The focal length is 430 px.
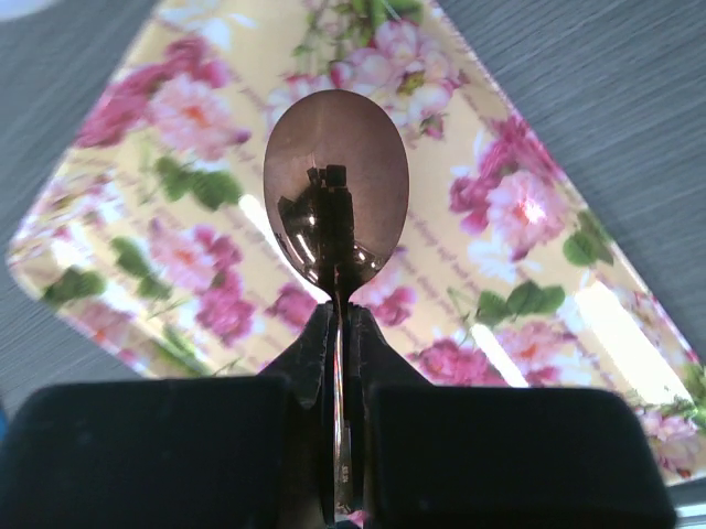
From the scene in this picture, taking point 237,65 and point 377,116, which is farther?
point 237,65

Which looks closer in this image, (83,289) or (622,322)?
(622,322)

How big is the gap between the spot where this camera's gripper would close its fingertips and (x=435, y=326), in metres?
0.06

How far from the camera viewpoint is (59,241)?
0.20m

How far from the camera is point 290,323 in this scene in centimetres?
20.9

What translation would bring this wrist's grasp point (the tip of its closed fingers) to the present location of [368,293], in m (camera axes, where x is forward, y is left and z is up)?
(0.043, -0.009, 0.005)

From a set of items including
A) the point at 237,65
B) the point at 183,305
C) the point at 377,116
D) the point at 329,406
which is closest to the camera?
the point at 329,406

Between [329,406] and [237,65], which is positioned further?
[237,65]

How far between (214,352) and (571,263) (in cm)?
17.8

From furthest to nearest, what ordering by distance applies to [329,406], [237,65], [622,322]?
[622,322] > [237,65] > [329,406]

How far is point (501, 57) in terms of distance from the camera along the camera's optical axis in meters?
0.14

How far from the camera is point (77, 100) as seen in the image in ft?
0.56

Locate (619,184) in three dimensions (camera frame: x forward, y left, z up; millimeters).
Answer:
(154, -95, 29)

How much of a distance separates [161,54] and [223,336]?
132mm

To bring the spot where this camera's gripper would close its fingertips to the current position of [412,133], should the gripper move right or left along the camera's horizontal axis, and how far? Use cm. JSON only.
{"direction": "right", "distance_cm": 2.3}

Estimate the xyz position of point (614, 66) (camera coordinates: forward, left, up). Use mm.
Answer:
(135, -82, 62)

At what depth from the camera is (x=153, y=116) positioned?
0.16 metres

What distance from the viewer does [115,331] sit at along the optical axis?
22.3cm

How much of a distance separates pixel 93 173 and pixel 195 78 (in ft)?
0.22

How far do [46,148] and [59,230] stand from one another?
0.126 ft

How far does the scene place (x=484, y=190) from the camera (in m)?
0.16

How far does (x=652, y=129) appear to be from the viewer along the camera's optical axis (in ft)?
0.47

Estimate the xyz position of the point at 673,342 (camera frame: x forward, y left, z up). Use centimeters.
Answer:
(17.7, -13.2, -3.2)

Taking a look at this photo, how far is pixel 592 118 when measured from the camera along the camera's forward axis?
0.14 meters

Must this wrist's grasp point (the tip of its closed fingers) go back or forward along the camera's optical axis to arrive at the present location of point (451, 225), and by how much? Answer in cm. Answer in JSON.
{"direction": "forward", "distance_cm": 2.0}

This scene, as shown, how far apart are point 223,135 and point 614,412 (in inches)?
6.31

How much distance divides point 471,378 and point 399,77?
0.14 meters
